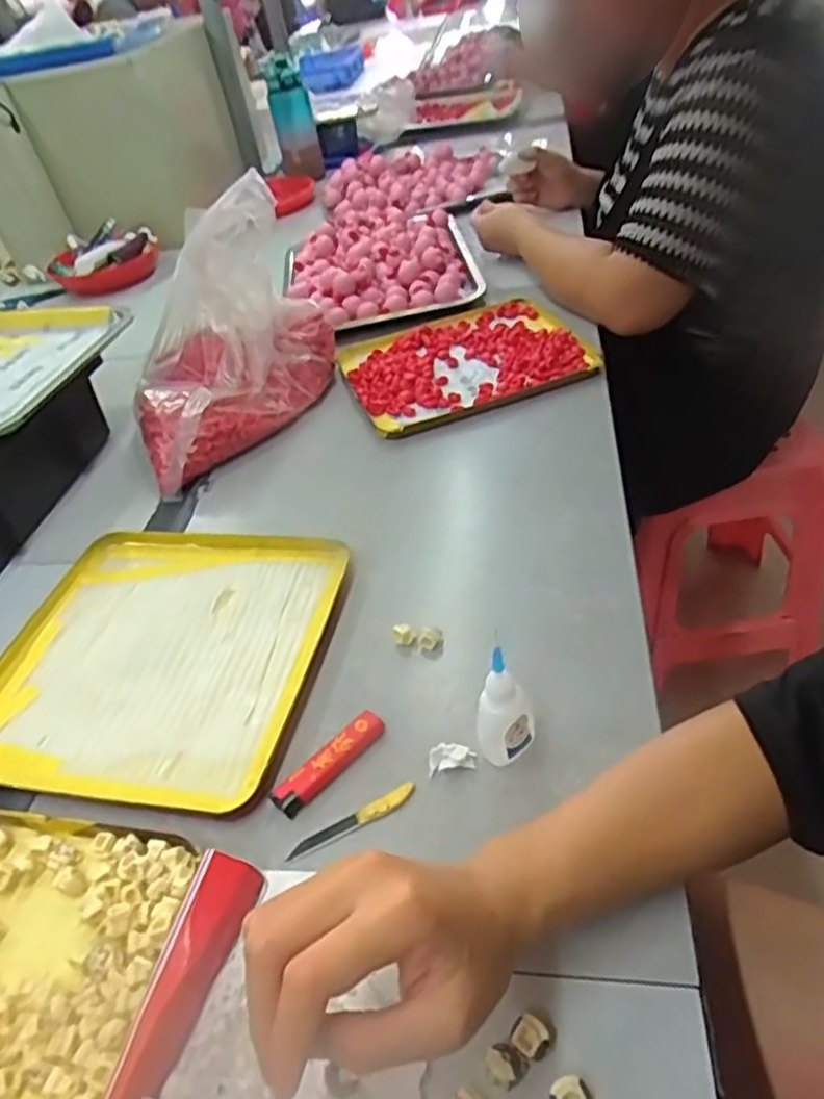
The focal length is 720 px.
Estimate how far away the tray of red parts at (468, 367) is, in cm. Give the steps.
Opposite edges: (356, 400), (576, 334)
True size parallel to the image plane ≈ 25.3 cm
Size in the image = √((576 - 356)² + (400 - 334)²) = 230 px
Depth = focal length · true size / size in the image = 720 · 25.3 / 230 = 79.2 cm
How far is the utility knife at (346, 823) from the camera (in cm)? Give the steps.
Opposite edges: (285, 860), (415, 788)
True size parallel to the image plane ≈ 8.6 cm
Size in the image = √((415 - 285)² + (860 - 788)²) = 149 px
Depth = focal length · true size / size in the image = 720 · 8.6 / 149 = 41.6 cm
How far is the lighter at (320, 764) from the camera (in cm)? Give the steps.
Opposite edges: (277, 809), (378, 716)
True size parallel to the image plane ≈ 8.4 cm
Size in the image = √((378 - 277)² + (809 - 716)²) = 137 px
Depth = focal length · true size / size in the image = 720 · 8.4 / 137 = 44.1 cm
